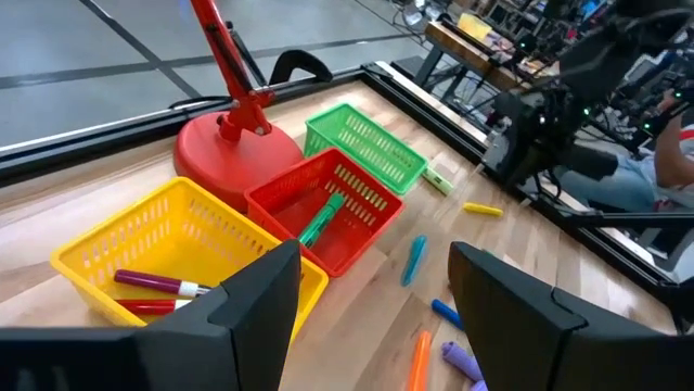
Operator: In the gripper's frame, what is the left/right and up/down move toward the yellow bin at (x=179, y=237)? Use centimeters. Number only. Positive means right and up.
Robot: [-16.2, -8.4]
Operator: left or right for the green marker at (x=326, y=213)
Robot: left
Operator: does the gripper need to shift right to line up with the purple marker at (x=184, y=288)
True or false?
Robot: false
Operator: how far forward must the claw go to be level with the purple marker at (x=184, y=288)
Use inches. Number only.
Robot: 5.4
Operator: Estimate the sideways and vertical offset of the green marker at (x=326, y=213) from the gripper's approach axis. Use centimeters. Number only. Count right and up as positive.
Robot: [-3.6, -9.6]
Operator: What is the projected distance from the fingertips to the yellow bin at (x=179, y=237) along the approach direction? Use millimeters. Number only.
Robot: 184
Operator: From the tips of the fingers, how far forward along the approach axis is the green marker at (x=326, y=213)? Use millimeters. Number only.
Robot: 270
